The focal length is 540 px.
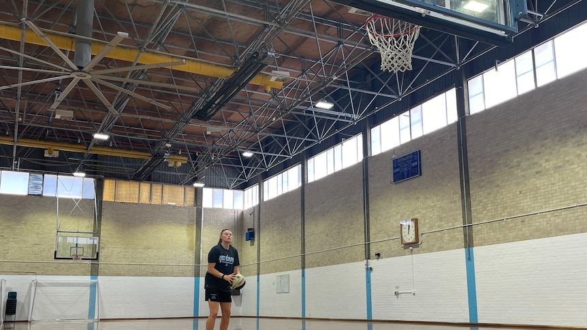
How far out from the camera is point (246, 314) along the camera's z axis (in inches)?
1372

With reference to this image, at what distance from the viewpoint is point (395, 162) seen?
22.4 metres

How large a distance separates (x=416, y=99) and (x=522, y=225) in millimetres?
7183

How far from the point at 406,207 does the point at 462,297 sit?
4.43 meters

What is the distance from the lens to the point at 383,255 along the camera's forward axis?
22375mm

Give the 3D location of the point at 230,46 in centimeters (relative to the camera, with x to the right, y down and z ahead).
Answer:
(-242, -455, 2091)

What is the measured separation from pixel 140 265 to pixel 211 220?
551 cm

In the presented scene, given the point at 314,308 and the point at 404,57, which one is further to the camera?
the point at 314,308

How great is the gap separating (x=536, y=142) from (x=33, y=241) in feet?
90.5

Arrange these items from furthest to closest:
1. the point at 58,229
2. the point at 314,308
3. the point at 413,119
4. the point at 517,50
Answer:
the point at 58,229, the point at 314,308, the point at 413,119, the point at 517,50

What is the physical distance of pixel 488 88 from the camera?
1844 cm

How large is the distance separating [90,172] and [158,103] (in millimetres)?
20867

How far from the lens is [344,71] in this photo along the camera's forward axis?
19953mm

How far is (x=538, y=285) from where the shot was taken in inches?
620

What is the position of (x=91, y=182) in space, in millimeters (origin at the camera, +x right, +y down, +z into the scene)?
(-12618, 1064, 34000)

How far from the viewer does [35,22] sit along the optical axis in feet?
61.7

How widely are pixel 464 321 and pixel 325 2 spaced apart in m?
11.5

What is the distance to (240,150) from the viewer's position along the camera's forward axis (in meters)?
29.6

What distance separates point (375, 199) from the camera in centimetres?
2341

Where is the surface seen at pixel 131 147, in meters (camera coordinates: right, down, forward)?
(-9.76, -1.02, 32.69)

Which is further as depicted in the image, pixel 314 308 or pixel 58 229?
pixel 58 229

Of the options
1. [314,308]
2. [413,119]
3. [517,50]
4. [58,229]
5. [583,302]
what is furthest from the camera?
[58,229]

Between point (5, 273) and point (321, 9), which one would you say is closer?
point (321, 9)
